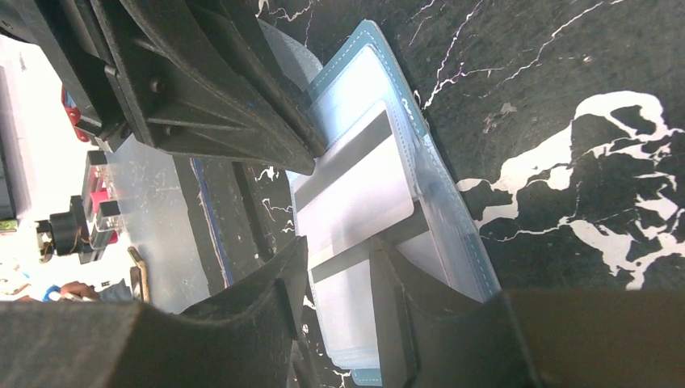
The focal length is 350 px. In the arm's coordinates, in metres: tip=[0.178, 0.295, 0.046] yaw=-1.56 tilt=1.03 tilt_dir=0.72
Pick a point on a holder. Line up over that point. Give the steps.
Holder: pixel (453, 218)
Spot straight below the gripper: (359, 230)
Gap right in the image ≈ 0.043 m
Gap up in the image ≈ 0.012 m
Image right, in the arm's axes = (cos(yaw), sin(yaw)) = (cos(-1.56), sin(-1.56)) = (0.011, -1.000)
Image up, in the arm's axes = (-sin(yaw), cos(yaw)) = (1.000, 0.011)
Move = gap right × image right + gap up × image up = 0.043 × (0.011, -1.000) + 0.012 × (1.000, 0.011) = (0.012, -0.043) m
Target = tip + move = (0.178, 0.295) + (0.012, -0.043) = (0.190, 0.252) m
Distance to move = √(0.012² + (-0.043)²) = 0.045 m
Lined up before moving (within 0.02 m)? 0.045 ≥ 0.02, so no
